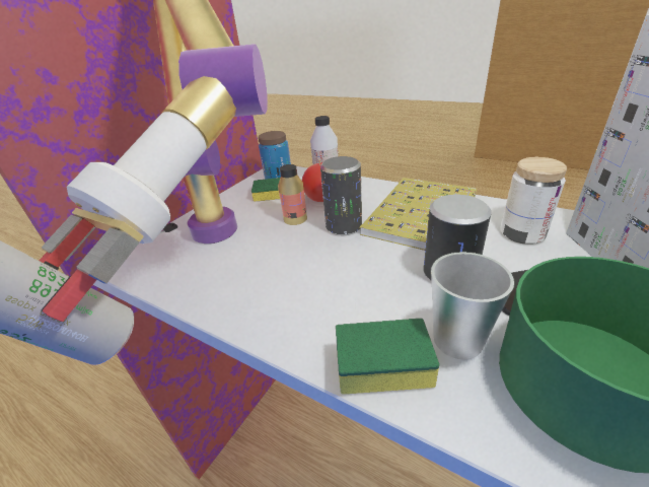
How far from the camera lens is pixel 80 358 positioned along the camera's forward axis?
277 mm

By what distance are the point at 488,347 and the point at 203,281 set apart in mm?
401

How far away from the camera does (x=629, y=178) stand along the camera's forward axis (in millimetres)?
435

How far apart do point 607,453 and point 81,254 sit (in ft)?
2.466

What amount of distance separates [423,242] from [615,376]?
27.7 centimetres

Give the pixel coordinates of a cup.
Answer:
(462, 315)

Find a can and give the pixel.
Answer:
(455, 227)

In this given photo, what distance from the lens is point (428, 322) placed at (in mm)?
432

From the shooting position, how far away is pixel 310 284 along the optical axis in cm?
50.8

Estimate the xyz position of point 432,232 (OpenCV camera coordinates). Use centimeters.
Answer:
(14.0, -1.4, 45.0)

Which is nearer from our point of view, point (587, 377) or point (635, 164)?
point (587, 377)

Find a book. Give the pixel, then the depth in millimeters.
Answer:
(408, 212), 624 millimeters

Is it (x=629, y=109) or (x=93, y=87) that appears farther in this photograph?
(x=93, y=87)

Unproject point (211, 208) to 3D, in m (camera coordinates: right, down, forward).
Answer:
(-0.195, -0.060, 0.601)

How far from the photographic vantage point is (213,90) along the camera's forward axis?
0.322 meters

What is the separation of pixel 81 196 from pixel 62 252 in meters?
0.065

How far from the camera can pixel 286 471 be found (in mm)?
1055

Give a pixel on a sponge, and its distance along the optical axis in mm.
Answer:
[265, 190], 730 mm

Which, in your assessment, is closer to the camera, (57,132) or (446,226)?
(446,226)

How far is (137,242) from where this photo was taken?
260 mm

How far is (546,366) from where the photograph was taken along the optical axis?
286mm
